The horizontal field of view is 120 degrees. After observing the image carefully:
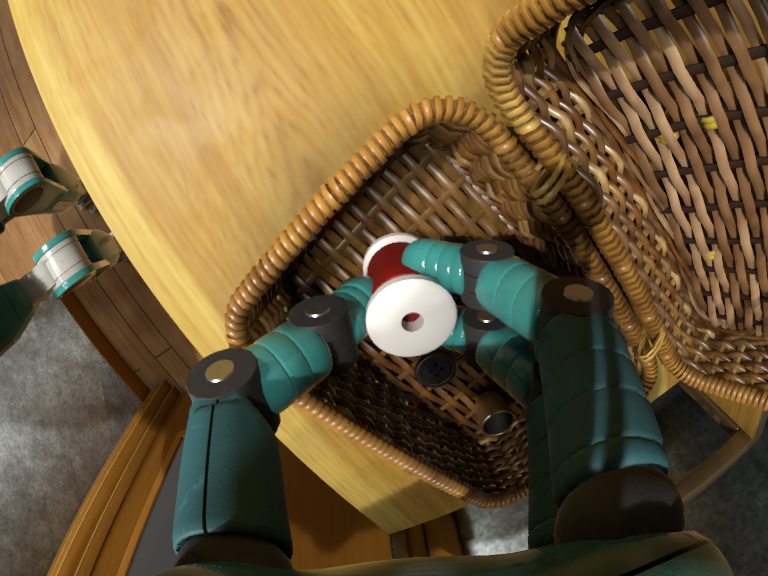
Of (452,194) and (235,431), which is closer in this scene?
(235,431)

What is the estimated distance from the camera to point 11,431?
53.0 cm

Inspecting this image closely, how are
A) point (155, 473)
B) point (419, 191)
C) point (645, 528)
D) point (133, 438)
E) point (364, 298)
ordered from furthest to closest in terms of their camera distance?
point (133, 438) → point (155, 473) → point (419, 191) → point (364, 298) → point (645, 528)

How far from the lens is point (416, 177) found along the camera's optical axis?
0.481 feet

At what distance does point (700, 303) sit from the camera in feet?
0.403

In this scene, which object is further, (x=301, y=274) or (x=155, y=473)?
(x=155, y=473)

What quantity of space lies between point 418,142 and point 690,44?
0.104 meters

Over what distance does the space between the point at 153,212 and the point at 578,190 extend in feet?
0.557

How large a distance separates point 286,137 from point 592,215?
0.386ft

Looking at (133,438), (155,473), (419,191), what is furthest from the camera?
(133,438)

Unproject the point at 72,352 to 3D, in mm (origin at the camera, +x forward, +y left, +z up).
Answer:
(855, 989, -205)

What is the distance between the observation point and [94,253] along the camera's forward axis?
61.8 centimetres

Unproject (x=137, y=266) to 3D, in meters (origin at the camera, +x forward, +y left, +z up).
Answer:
(0.150, 0.120, 0.010)

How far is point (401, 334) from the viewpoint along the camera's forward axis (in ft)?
0.366

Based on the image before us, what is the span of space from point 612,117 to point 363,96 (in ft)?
0.305

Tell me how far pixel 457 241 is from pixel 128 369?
133.8 cm

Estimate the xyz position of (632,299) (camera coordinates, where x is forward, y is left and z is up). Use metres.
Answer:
(0.118, -0.095, -0.004)

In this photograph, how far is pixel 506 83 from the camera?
3.30 inches

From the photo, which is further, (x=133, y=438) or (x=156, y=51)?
(x=133, y=438)

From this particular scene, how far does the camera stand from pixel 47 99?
4.37 inches

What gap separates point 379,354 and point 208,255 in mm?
92

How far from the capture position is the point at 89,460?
0.730m

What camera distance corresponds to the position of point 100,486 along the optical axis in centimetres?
64.1
